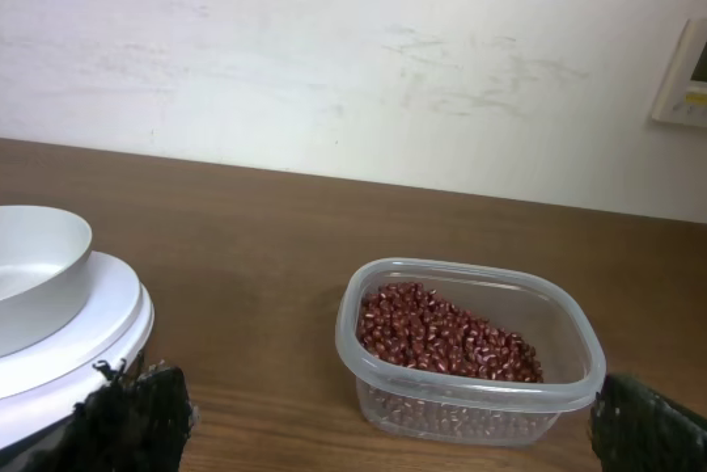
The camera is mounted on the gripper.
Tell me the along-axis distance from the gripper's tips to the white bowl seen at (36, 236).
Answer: About 203 mm.
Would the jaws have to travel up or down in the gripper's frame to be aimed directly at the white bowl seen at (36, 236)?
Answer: Down.
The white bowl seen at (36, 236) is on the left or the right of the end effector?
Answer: Left.
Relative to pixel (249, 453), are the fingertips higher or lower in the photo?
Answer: Higher.
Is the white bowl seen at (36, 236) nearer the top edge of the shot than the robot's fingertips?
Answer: Yes.
